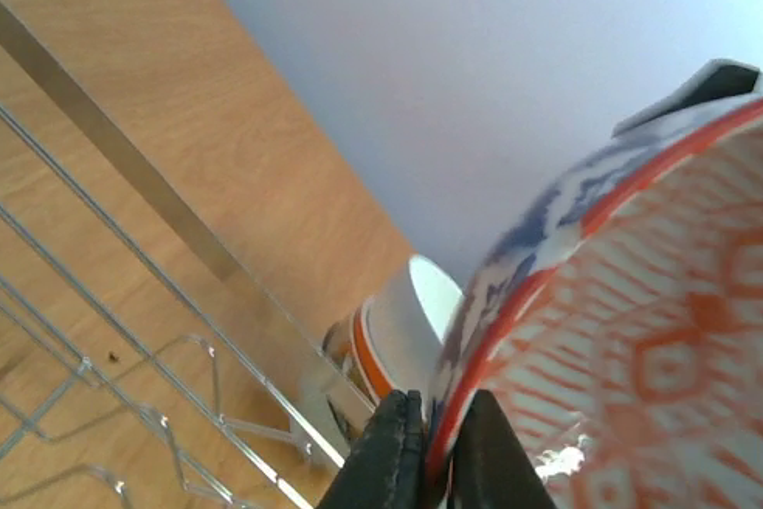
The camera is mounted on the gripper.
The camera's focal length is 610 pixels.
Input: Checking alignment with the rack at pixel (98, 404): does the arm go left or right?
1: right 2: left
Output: 2
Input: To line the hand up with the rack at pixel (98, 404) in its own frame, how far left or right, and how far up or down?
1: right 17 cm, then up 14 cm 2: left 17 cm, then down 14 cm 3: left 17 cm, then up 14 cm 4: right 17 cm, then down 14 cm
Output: 2
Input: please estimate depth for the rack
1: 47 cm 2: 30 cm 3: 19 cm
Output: 2
